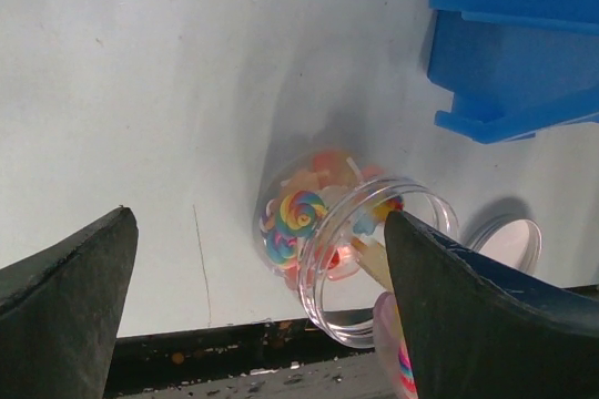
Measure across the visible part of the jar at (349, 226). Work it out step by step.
Physical size ~ 6.9 cm
Edges: (297, 294), (390, 174)
Apparent size = sqrt((390 - 297)**2 + (294 - 174)**2) = 152 px
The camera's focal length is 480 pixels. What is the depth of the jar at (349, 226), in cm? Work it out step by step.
Distance from the camera = focal length * physical size / apparent size = 480 * 6.9 / 152 = 21.8 cm
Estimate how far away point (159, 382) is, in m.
0.260
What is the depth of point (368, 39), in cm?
24.4
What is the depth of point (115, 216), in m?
0.136
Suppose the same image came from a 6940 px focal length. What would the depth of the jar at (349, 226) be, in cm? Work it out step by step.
Distance from the camera = focal length * physical size / apparent size = 6940 * 6.9 / 152 = 315.0 cm
